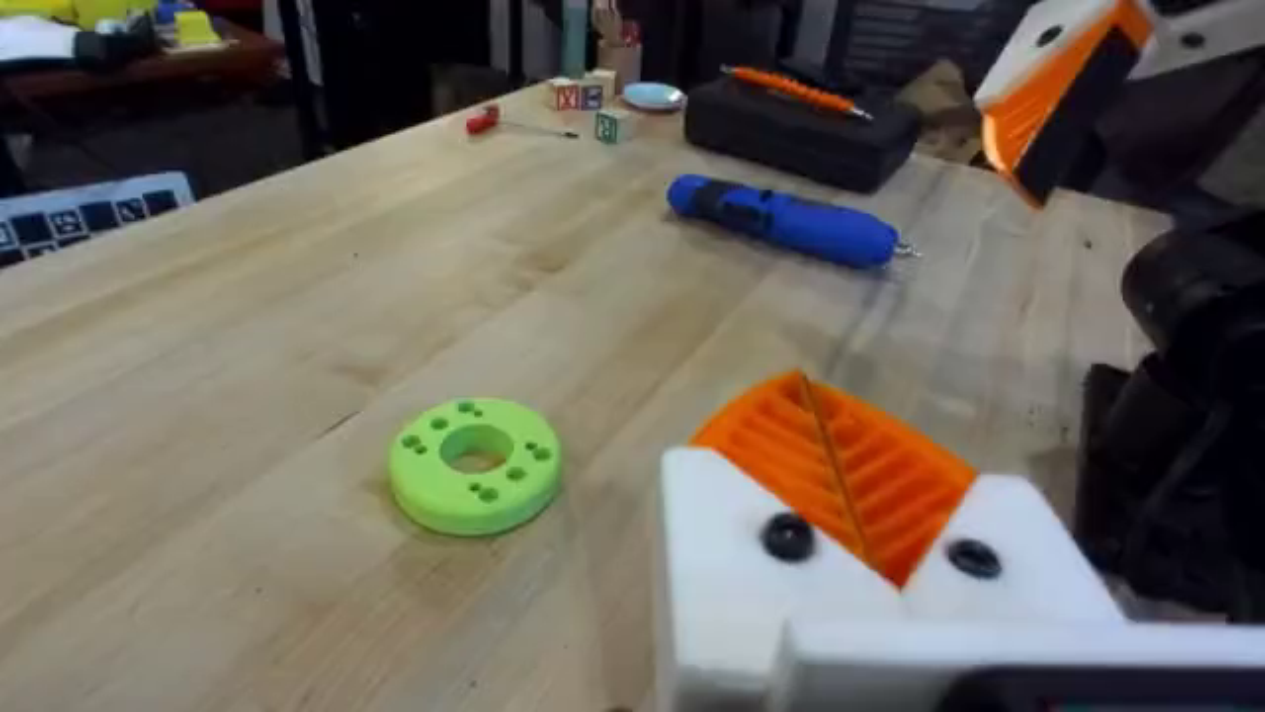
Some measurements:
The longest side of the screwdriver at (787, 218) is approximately 21 centimeters.
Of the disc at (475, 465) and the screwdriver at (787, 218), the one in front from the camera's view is the disc.
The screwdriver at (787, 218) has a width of 5 centimeters.
